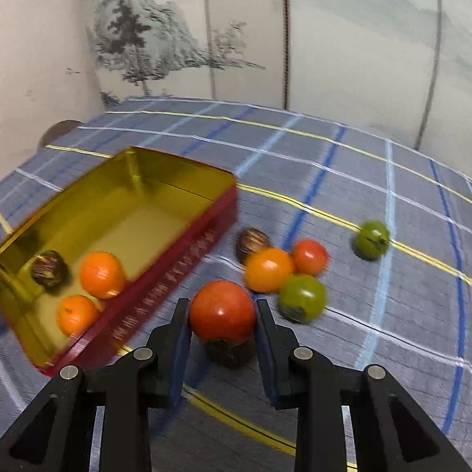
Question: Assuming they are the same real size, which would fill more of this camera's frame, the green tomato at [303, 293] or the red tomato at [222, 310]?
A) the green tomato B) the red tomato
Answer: B)

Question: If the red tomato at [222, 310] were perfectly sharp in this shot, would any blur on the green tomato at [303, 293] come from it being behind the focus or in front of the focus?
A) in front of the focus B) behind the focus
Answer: B)

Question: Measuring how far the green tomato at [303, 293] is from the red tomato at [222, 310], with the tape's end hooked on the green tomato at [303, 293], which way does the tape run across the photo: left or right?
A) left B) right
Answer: A)

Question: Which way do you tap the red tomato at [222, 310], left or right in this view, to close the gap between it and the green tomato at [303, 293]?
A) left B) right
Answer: B)

